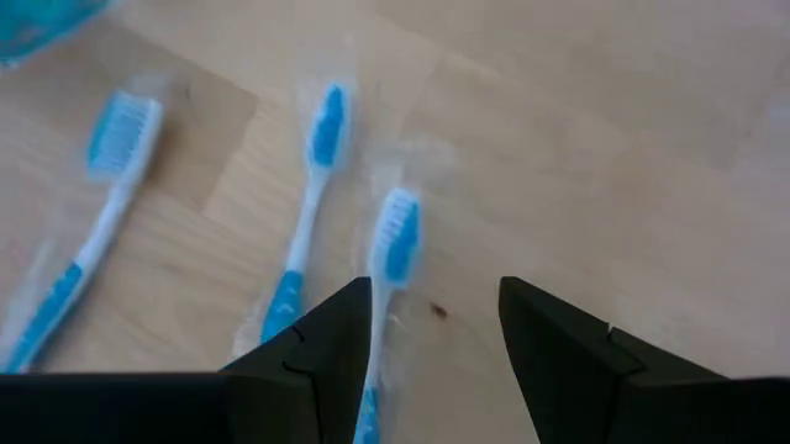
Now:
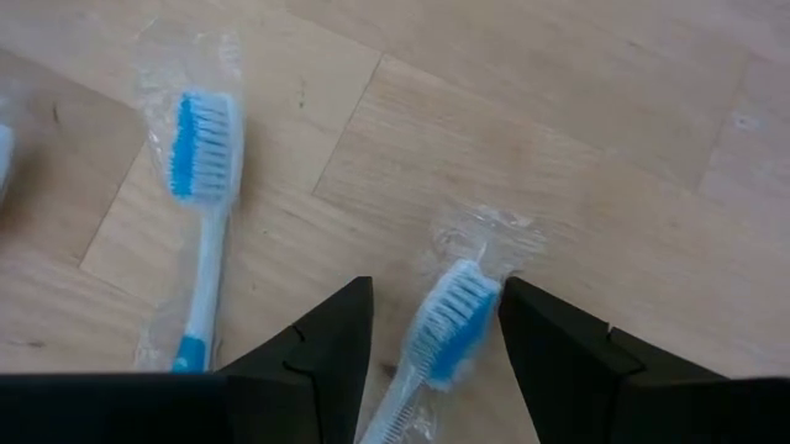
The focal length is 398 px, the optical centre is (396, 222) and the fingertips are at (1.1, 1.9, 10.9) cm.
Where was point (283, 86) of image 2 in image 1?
[363, 74]
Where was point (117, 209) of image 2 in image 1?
[231, 168]
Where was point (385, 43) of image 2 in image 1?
[449, 40]
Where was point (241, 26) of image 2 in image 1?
[337, 23]
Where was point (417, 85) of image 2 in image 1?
[471, 76]
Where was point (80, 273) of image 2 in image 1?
[201, 217]
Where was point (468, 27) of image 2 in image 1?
[519, 27]
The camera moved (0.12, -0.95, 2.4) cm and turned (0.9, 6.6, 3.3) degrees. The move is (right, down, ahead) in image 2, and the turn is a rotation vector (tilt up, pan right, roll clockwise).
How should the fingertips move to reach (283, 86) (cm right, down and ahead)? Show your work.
In image 1: (363, 74)
Lens distortion: small
Without the rotation = (363, 74) rotated by (-0.9, -6.6, -3.3) degrees = (308, 82)
Parallax in x = 308 - 283 = 25 px
Pixels from centre = 308 - 396 = -88 px
Depth = (focal length · move right - pixels from centre · move ahead) / parallax = (398 · 0.12 - (-88) · 2.4) / 25 = (47.76 - (-211.2)) / 25 = 258.96 / 25 = 10.4 cm
Right of the camera = (x - centre x) · depth / focal length = (283 - 396) · 10.4 / 398 = -3.0 cm
Down from the camera = (y - centre y) · depth / focal length = (86 - 222) · 10.4 / 398 = -3.6 cm
From the fingertips = (right, down, depth) - fingertips = (-3.0, -3.6, 10.4) - (1.1, 1.9, 10.9) = (-4.1, -5.5, -0.5) cm
If I closed now, would that point be between the fingertips? no
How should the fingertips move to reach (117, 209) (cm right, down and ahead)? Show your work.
In image 1: (231, 168)
Lens distortion: small
Without the rotation = (231, 168) rotated by (-0.9, -6.6, -3.3) degrees = (172, 183)
Parallax in x = 172 - 117 = 55 px
Pixels from centre = 172 - 396 = -224 px
Depth = (focal length · move right - pixels from centre · move ahead) / parallax = (398 · 0.12 - (-224) · 2.4) / 55 = (47.76 - (-537.6)) / 55 = 585.36 / 55 = 10.6 cm
Right of the camera = (x - centre x) · depth / focal length = (117 - 396) · 10.6 / 398 = -7.4 cm
Down from the camera = (y - centre y) · depth / focal length = (209 - 222) · 10.6 / 398 = -0.3 cm
From the fingertips = (right, down, depth) - fingertips = (-7.4, -0.3, 10.6) - (1.1, 1.9, 10.9) = (-8.5, -2.2, -0.3) cm
If I closed now, would that point be between the fingertips? no
